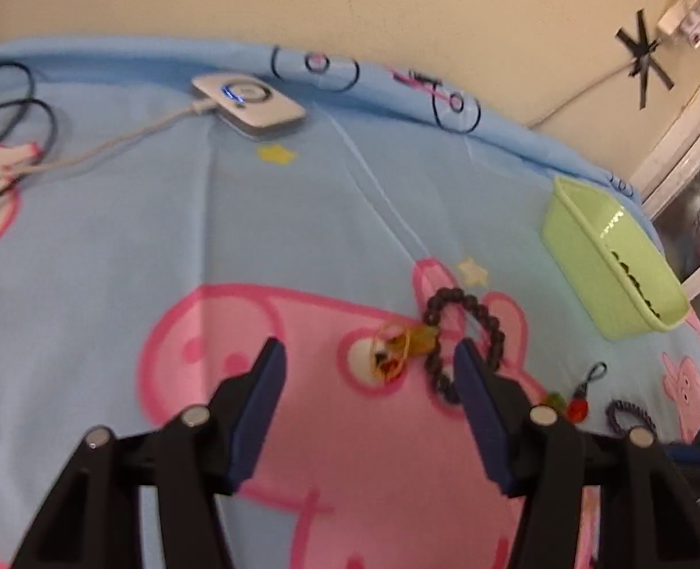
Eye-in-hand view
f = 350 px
* **nearest to cam (the surface at <149, 237>|the surface at <352, 512>):** The surface at <352, 512>.
* **nearer the camera, the surface at <318, 203> or the surface at <551, 136>:** The surface at <318, 203>.
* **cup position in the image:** Not in view.
* **blue sheet pixel:** <134, 256>
